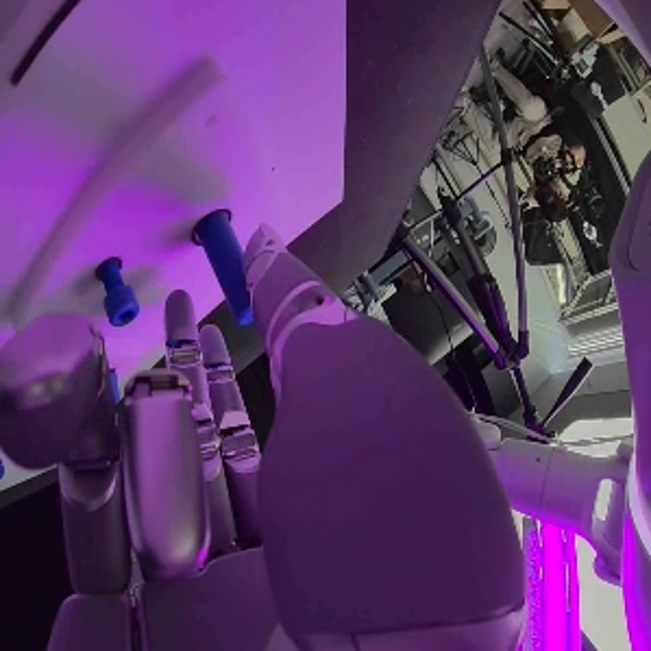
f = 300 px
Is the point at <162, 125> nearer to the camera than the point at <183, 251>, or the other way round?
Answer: The point at <162, 125>
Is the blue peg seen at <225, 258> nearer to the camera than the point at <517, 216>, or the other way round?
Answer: The blue peg seen at <225, 258>
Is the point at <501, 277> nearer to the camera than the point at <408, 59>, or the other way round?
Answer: The point at <408, 59>
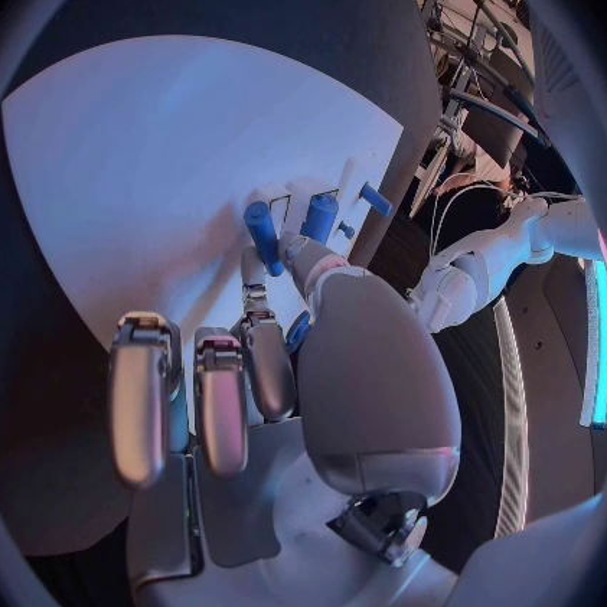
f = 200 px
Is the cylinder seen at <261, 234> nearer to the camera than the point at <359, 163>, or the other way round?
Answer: The cylinder seen at <261, 234>
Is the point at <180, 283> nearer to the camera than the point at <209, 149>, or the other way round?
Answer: The point at <209, 149>
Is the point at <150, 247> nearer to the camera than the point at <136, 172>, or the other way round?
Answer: The point at <136, 172>
